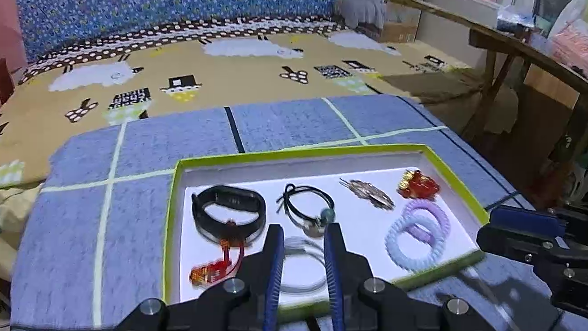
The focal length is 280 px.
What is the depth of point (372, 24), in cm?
120.3
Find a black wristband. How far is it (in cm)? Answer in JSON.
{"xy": [228, 211], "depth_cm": 24.1}
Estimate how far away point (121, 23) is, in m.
0.944
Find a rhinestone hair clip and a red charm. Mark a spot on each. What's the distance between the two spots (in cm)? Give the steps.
Rhinestone hair clip: pixel (369, 193), depth: about 27.4 cm
Red charm: pixel (217, 267), depth: about 18.6 cm
Gap across the image: about 13.9 cm
Depth gap = 27.4 - 18.6 = 8.8 cm
Distance = sqrt(gap across the image^2 + depth gap^2) = sqrt(13.9^2 + 8.8^2) = 16.5 cm
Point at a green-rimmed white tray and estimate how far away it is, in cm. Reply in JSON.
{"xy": [174, 202], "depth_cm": 21.0}
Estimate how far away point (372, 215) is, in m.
0.255
